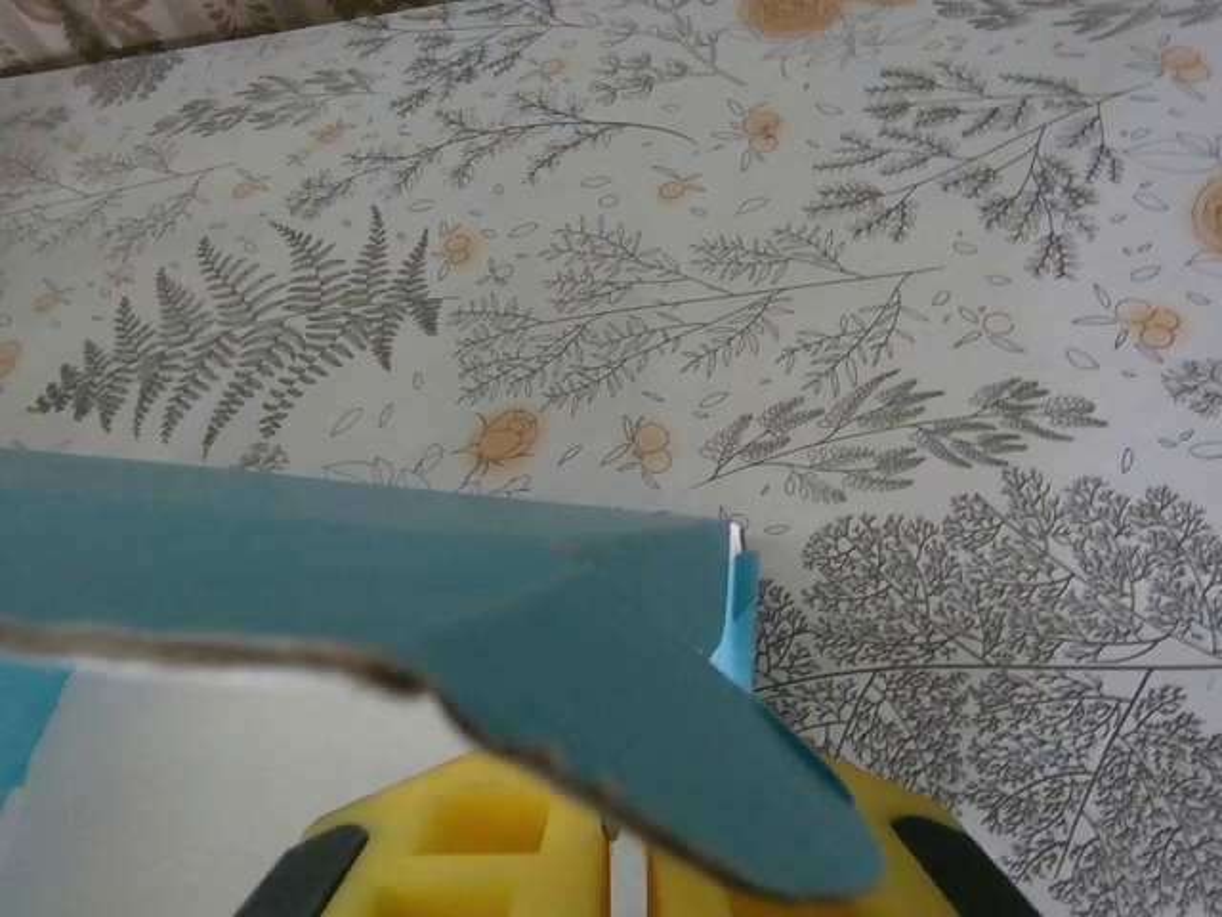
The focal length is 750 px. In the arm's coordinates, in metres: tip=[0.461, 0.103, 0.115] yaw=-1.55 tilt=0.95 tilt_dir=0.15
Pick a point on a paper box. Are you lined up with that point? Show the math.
Paper box: pixel (264, 707)
Going straight down, the gripper lands at: (698, 798)
Gap right in the image ≈ -0.121 m
Gap up in the image ≈ 0.027 m
Image right, in the arm's axes = (cos(yaw), sin(yaw)) = (cos(-1.55), sin(-1.55)) = (0.021, -1.000)
Image up, in the arm's axes = (-sin(yaw), cos(yaw)) = (1.000, 0.021)
Move = gap right · image right + gap up · image up = -0.121 · (0.021, -1.000) + 0.027 · (1.000, 0.021) = (0.024, 0.122) m
Target = tip + move = (0.461, 0.103) + (0.024, 0.122) = (0.485, 0.225) m
Distance to move = √(0.024² + 0.122²) = 0.124 m
Lined up (within 0.02 m)? 0.124 ≥ 0.02, so no
